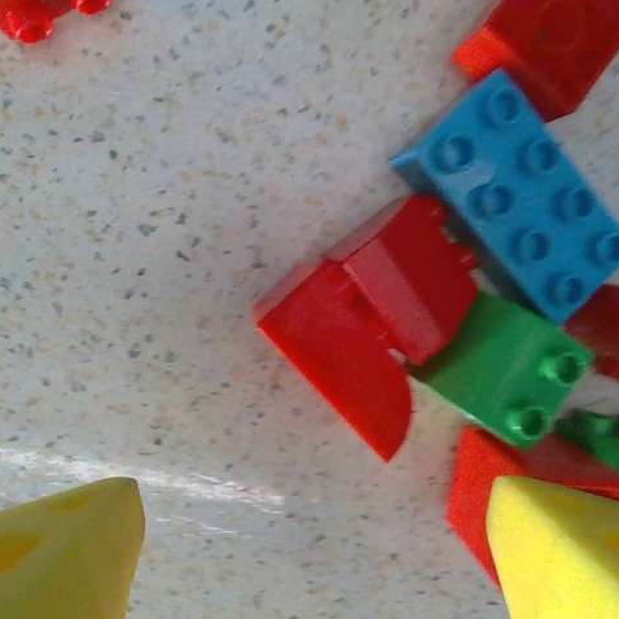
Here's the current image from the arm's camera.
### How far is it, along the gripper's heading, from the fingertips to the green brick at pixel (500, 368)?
roughly 1.6 inches

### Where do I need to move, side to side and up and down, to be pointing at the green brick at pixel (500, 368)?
right by 1.9 inches, up by 0.1 inches

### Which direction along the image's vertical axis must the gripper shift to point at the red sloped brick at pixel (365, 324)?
up

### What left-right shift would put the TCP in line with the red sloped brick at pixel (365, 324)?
right by 0.5 inches

